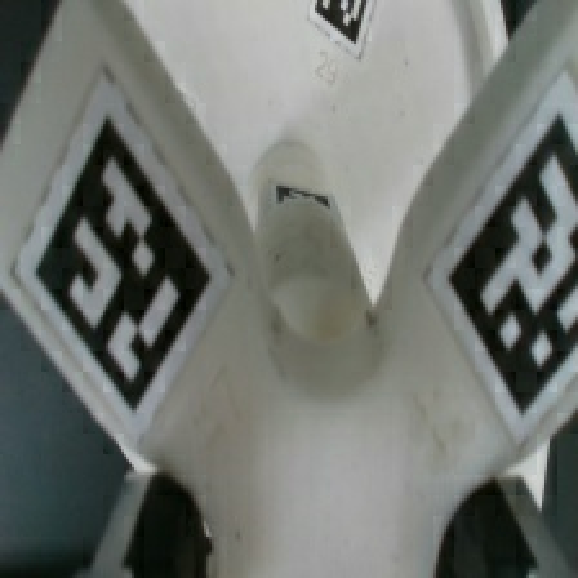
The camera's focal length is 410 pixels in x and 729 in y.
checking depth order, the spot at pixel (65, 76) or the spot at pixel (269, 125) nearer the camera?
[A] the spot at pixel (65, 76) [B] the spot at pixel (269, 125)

[A] the spot at pixel (65, 76)

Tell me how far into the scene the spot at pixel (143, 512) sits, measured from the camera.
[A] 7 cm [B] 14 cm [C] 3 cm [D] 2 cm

[A] 7 cm

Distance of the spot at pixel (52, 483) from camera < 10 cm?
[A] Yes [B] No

[B] No

